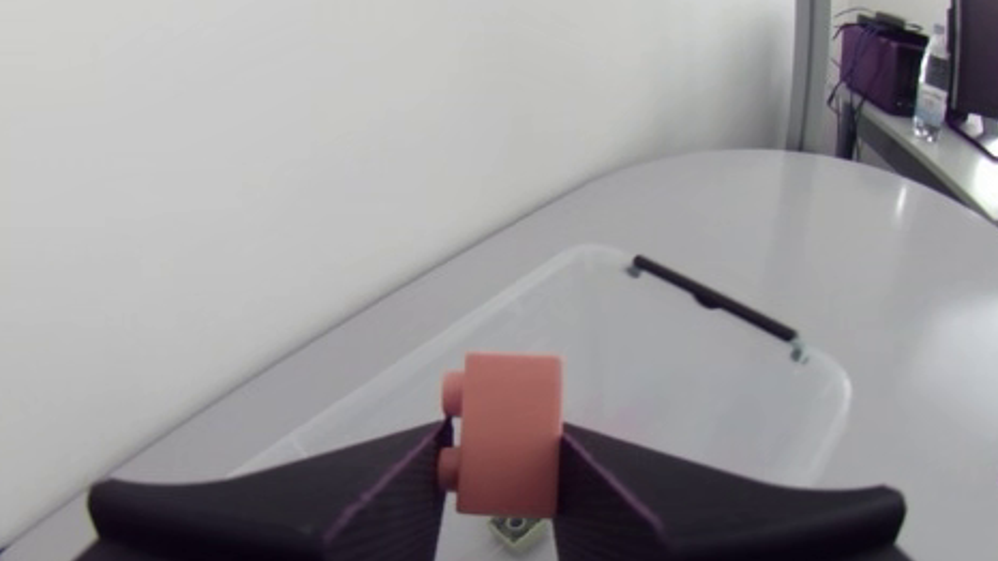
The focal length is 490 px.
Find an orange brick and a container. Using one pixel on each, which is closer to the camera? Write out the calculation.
Orange brick: at (506, 435), depth ≈ 9.7 cm
Container: at (752, 382), depth ≈ 24.0 cm
Comparison: 9.7 < 24.0
Closer: orange brick
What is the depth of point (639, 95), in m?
0.749
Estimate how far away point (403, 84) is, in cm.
49.5
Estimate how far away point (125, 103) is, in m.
0.317
